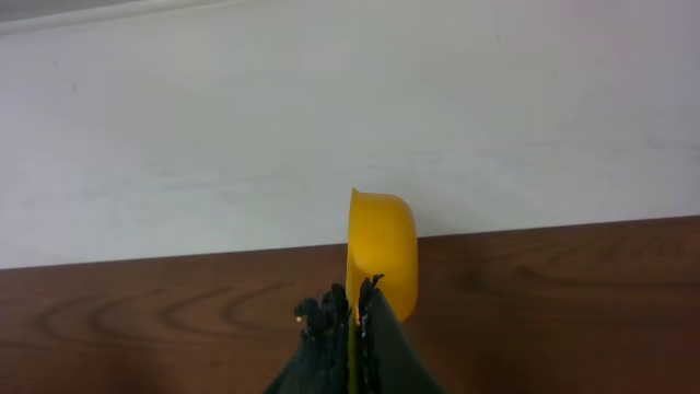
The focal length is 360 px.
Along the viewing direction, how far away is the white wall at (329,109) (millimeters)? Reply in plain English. In camera coordinates, the white wall at (329,109) has a depth of 407 millimeters.
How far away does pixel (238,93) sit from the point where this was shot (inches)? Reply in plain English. Seen from the camera, pixel (238,93) lies at a depth of 15.5 inches.
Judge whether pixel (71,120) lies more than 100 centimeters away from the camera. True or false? False
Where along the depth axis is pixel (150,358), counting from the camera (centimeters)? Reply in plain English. The distance from the camera to pixel (150,358) is 45.4 centimeters.
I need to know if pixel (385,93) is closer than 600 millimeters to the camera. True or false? True
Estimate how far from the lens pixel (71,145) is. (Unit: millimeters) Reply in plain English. The z-distance from the camera to pixel (71,145) is 436 millimeters.
